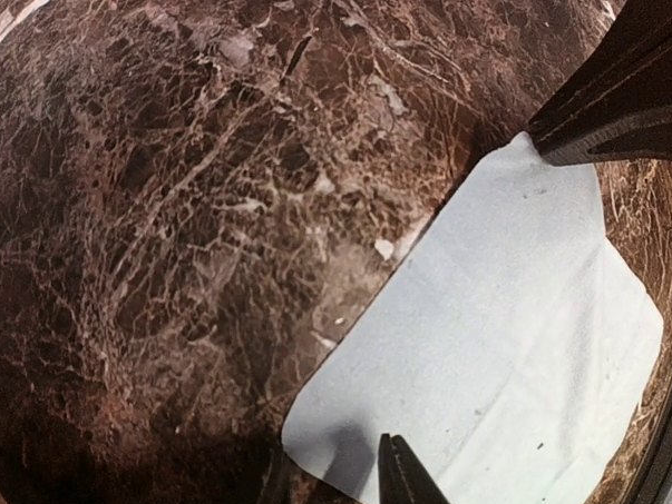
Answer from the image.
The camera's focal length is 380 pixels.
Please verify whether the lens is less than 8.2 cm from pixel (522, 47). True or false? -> false
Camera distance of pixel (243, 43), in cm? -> 10.4
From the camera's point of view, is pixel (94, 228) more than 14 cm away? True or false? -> false
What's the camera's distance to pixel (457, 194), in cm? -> 11.5
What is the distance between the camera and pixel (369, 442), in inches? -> 4.0
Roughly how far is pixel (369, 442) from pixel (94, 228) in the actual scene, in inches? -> 3.9
